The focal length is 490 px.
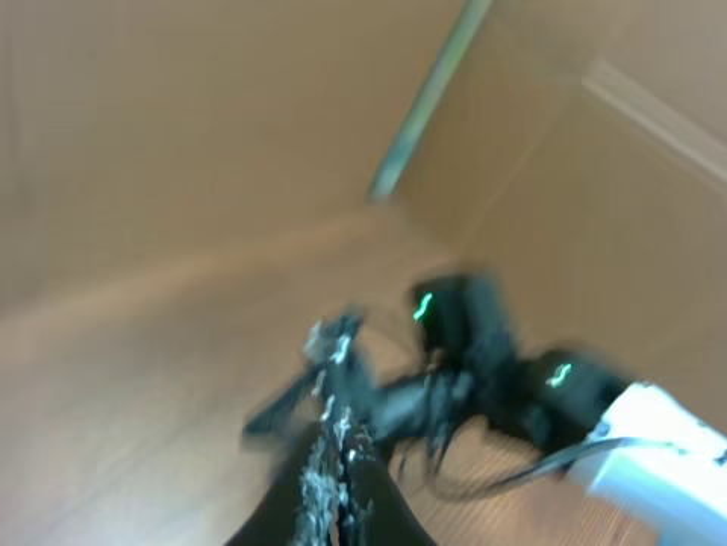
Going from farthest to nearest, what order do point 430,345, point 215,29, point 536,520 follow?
point 536,520 → point 215,29 → point 430,345

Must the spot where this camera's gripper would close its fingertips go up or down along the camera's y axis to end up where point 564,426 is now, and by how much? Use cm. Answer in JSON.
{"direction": "down", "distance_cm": 6.8}

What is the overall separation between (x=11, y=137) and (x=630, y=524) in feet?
3.297

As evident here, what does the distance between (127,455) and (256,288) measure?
13.16 inches

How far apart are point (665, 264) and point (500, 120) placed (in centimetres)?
36.7

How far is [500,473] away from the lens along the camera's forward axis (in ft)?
2.505

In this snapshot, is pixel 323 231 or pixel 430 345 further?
pixel 323 231

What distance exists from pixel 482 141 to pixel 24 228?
30.00 inches

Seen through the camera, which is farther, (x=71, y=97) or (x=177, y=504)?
(x=177, y=504)

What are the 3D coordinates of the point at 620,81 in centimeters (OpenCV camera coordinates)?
(38.8, -29.1, 75.9)

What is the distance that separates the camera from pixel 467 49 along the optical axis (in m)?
0.913

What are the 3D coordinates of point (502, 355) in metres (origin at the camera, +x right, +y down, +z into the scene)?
(0.107, 0.064, 0.387)

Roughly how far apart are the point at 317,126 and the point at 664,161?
0.534m

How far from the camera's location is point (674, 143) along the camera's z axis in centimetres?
73.5

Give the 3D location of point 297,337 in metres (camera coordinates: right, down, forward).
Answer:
(-0.108, 0.104, 0.795)

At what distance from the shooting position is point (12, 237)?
1.901 feet

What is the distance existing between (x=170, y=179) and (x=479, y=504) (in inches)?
25.26

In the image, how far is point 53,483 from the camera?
20.96 inches

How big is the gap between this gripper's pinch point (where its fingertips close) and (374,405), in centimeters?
28.3

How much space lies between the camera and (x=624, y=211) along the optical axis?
807 mm

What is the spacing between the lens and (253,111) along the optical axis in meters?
0.691

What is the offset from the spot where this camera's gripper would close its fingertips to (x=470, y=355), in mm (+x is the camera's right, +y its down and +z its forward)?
(87, 30, 289)

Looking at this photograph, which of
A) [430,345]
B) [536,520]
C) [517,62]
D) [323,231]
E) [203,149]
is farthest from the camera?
[323,231]

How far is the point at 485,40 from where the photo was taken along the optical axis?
34.82 inches

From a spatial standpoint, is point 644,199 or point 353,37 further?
point 644,199

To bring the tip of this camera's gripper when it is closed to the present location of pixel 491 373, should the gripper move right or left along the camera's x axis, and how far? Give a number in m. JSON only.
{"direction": "right", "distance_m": 0.101}

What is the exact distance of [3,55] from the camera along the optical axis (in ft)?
1.426
